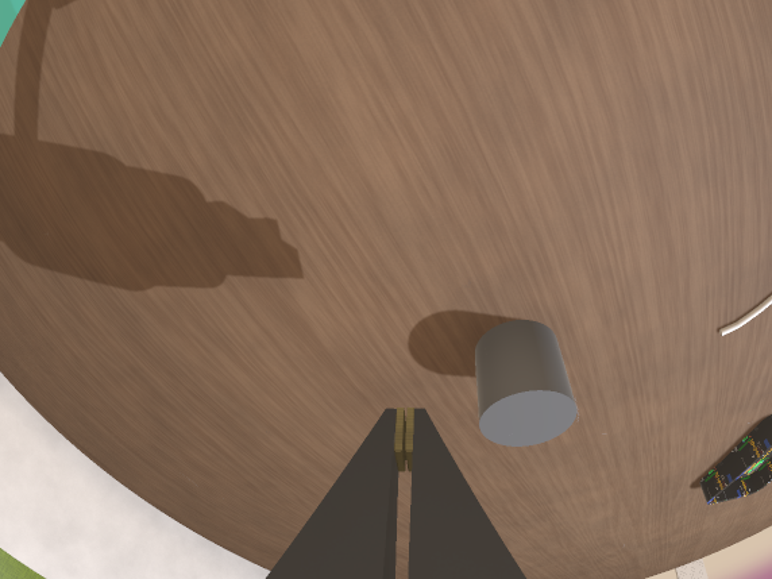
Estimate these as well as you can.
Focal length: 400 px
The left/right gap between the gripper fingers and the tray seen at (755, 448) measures 301 millimetres right.
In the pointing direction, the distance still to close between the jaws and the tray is 43 millimetres.
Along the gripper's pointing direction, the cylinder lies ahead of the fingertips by 29 millimetres.
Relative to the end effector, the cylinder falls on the right.
